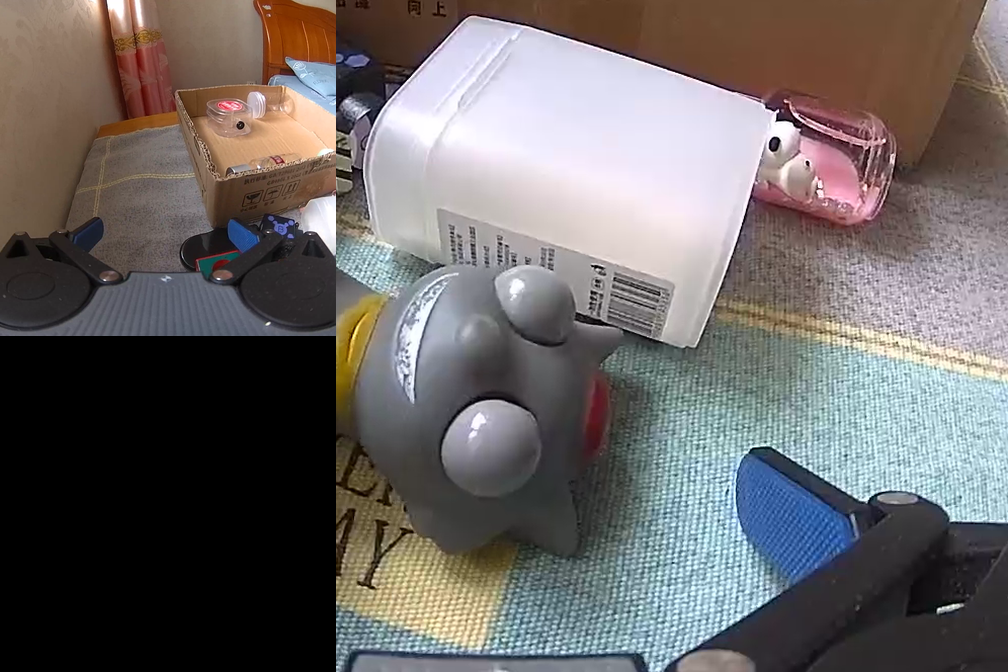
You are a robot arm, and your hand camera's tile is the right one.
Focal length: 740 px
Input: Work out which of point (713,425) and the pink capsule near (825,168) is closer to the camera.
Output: Point (713,425)
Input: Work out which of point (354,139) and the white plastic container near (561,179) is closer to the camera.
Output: The white plastic container near (561,179)
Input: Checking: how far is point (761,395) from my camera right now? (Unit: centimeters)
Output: 17.8 cm
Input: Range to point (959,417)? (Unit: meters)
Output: 0.186 m
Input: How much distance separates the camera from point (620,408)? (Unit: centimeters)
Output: 16.7 cm
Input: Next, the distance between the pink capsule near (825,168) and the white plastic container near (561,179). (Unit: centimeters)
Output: 8.5 cm
